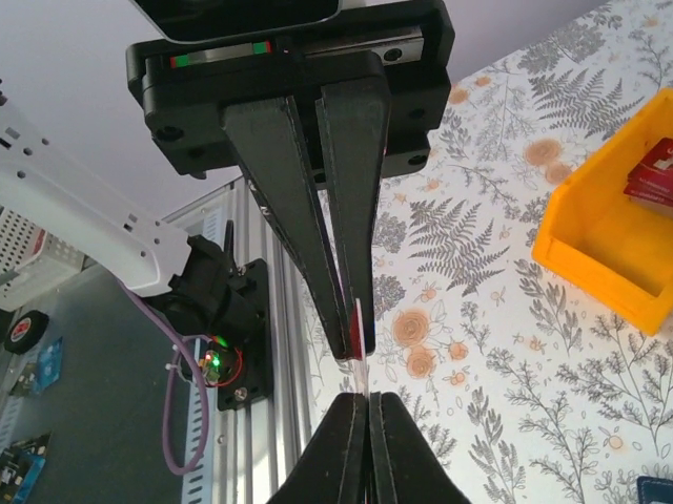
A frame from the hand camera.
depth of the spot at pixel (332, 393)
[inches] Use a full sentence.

In this image, the depth of the spot at pixel (332, 393) is roughly 18.1 inches.

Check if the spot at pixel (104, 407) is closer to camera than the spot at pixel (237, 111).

nope

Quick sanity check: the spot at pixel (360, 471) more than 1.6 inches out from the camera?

yep

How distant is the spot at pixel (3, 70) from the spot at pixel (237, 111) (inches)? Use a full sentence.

The Euclidean distance from the spot at pixel (237, 111) to the spot at pixel (3, 70) measures 25.6 inches.

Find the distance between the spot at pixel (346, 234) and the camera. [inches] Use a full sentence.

The spot at pixel (346, 234) has a depth from the camera of 5.1 inches.

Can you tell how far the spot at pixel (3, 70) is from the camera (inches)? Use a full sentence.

In camera coordinates, the spot at pixel (3, 70) has a depth of 23.9 inches.

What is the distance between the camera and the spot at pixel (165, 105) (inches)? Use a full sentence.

Looking through the camera, the spot at pixel (165, 105) is about 5.1 inches away.

